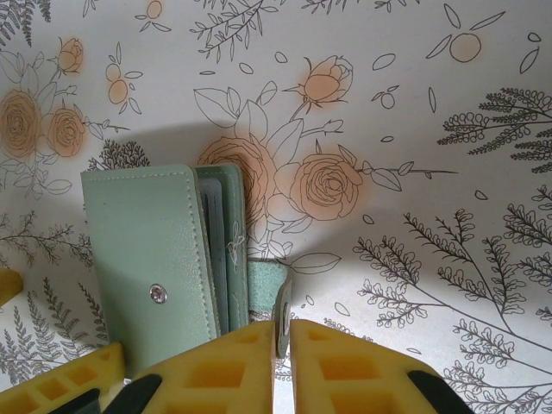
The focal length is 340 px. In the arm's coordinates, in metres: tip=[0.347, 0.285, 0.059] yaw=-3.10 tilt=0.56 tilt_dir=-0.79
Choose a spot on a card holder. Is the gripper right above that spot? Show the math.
Card holder: at (147, 259)
Going straight down, the gripper lands at: (324, 292)
Gap right in the image ≈ -0.067 m
Gap up in the image ≈ 0.014 m
Image right, in the arm's axes = (cos(yaw), sin(yaw)) = (cos(-3.10), sin(-3.10)) = (-0.999, -0.042)
Image up, in the arm's axes = (-sin(yaw), cos(yaw)) = (0.042, -0.999)
Move = gap right * image right + gap up * image up = -0.067 * (-0.999, -0.042) + 0.014 * (0.042, -0.999) = (0.068, -0.011) m
Goal = tip + move = (0.347, 0.285) + (0.068, -0.011) = (0.415, 0.274) m
Distance to move = sqrt(0.068^2 + (-0.011)^2) = 0.069 m
Lined up (within 0.02 m)? 0.069 >= 0.02, so no
